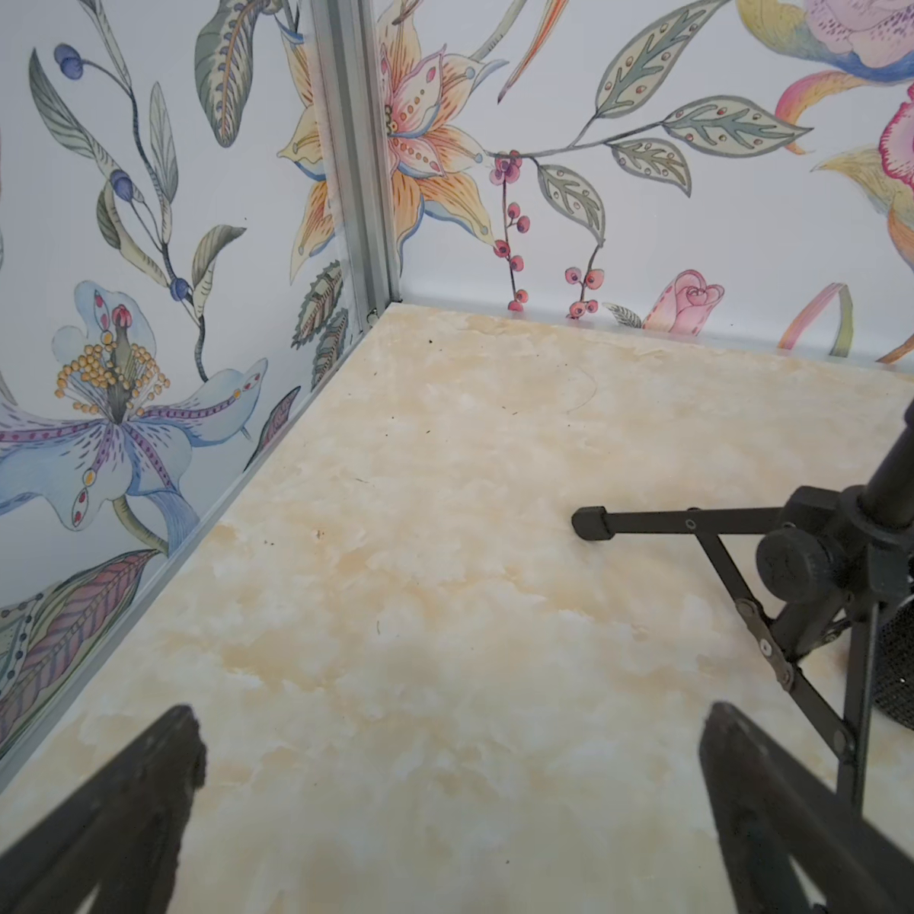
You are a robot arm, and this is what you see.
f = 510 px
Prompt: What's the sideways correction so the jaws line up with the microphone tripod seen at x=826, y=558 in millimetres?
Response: Just about 113 millimetres to the right.

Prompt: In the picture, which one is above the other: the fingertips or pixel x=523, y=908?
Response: The fingertips appear above pixel x=523, y=908 in the picture.

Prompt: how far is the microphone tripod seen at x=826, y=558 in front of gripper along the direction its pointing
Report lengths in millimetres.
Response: Something like 61 millimetres.

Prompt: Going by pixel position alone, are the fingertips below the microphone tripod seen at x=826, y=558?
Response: Yes.

